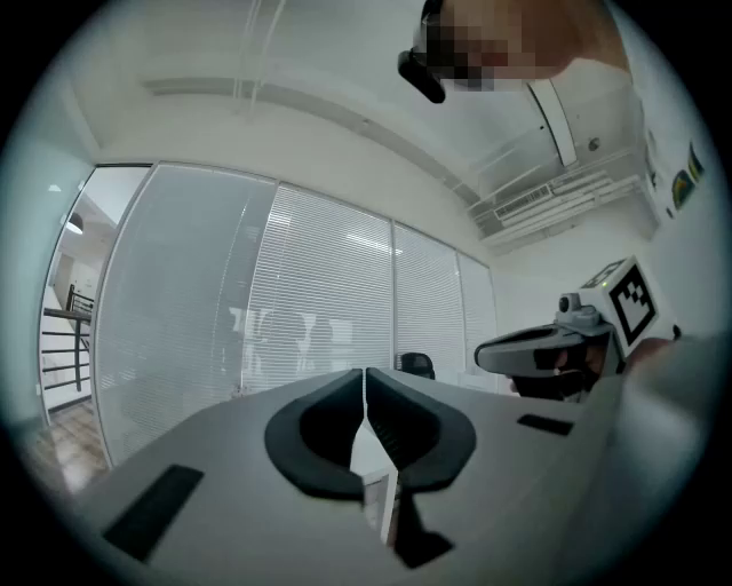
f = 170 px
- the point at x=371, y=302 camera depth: 133.9 cm.
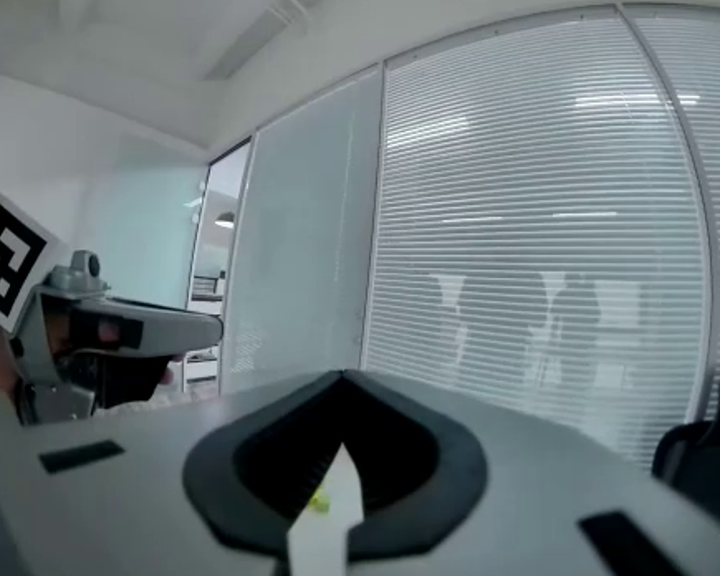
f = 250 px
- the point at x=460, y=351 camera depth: 74.5 cm.
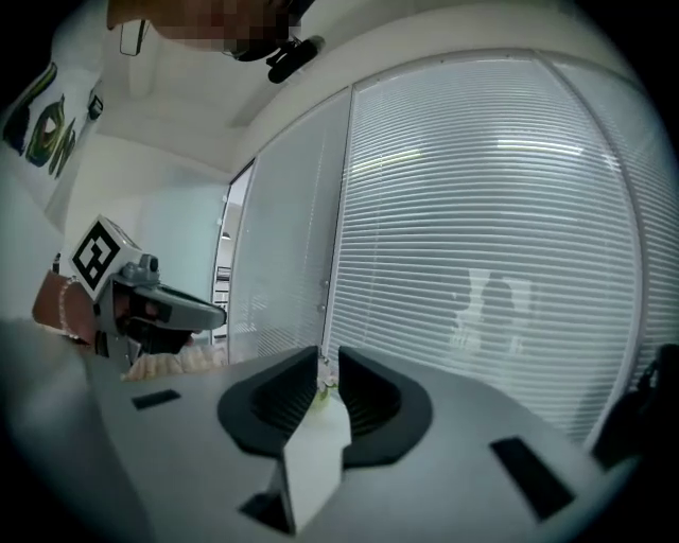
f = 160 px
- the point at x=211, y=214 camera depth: 172.3 cm.
